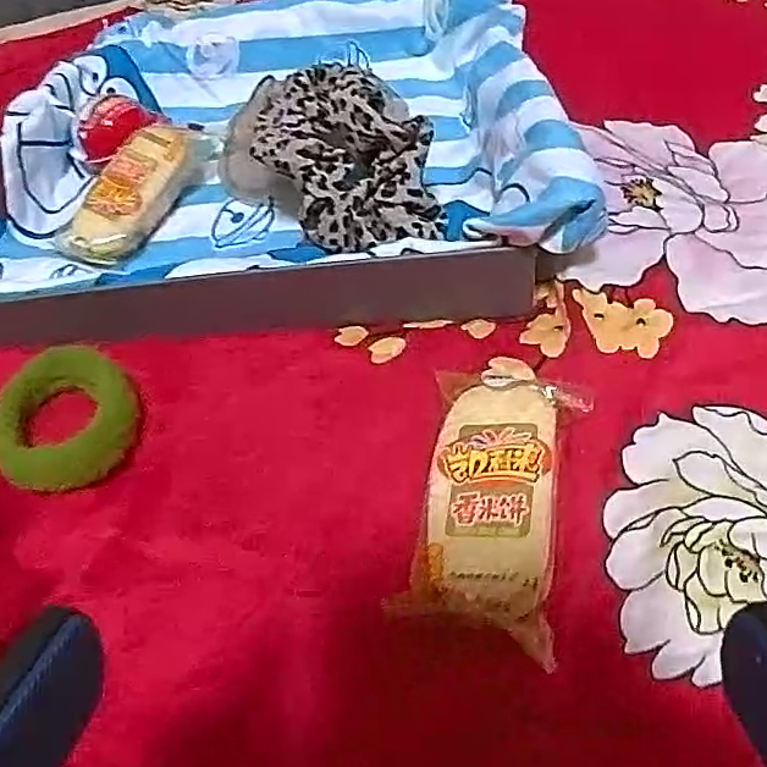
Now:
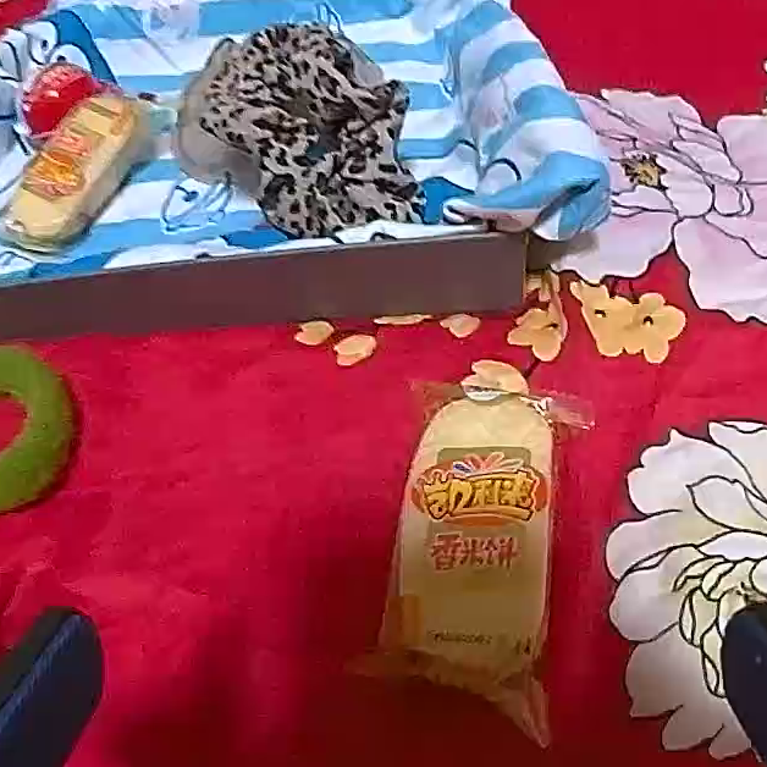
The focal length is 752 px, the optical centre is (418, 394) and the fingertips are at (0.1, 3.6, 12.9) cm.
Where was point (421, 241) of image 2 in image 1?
[444, 254]
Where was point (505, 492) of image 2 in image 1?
[516, 460]
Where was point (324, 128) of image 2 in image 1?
[359, 158]
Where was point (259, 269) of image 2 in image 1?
[302, 280]
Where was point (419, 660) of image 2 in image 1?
[443, 597]
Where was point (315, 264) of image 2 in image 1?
[352, 275]
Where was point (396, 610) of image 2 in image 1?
[423, 558]
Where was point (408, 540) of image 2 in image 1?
[434, 501]
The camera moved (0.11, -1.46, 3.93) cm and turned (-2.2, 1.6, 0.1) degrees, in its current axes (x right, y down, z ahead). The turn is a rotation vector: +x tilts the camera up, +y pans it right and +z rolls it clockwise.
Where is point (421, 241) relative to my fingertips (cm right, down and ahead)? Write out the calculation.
Same point in image 1: (444, 254)
Lens distortion: small
Corrected for the turn = (444, 254) rotated by (2.2, -1.6, -0.1) degrees = (423, 224)
Shift in y = 224 - 241 = -17 px
Pixels from centre = 224 - 394 = -170 px
Depth = (focal length * move down - pixels from centre * move ahead) / shift = (752 * (-1.46) - (-170) * 3.93) / (-17) = (-1097.92 - (-668.1)) / (-17) = -429.82 / (-17) = 25.3 cm
Right of the camera = (x - centre x) * depth / focal length = (421 - 418) * 25.3 / 752 = 0.1 cm
Down from the camera = (y - centre y) * depth / focal length = (241 - 394) * 25.3 / 752 = -5.1 cm
Offset = (right, down, depth) - fingertips = (0.1, -5.1, 25.3) - (0.1, 3.6, 12.9) = (0.0, -8.7, 12.4) cm
Between the fingers? no
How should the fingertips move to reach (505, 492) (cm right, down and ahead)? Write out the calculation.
Same point in image 1: (516, 460)
Lens distortion: small
Corrected for the turn = (516, 460) rotated by (2.2, -1.6, -0.1) degrees = (495, 431)
Shift in y = 431 - 492 = -61 px
Pixels from centre = 431 - 394 = 37 px
Depth = (focal length * move down - pixels from centre * move ahead) / shift = (752 * (-1.46) - 37 * 3.93) / (-61) = (-1097.92 - 145.41) / (-61) = -1243.33 / (-61) = 20.4 cm
Right of the camera = (x - centre x) * depth / focal length = (505 - 418) * 20.4 / 752 = 2.4 cm
Down from the camera = (y - centre y) * depth / focal length = (492 - 394) * 20.4 / 752 = 2.7 cm
Offset = (right, down, depth) - fingertips = (2.4, 2.7, 20.4) - (0.1, 3.6, 12.9) = (2.3, -0.9, 7.5) cm
Between the fingers? no
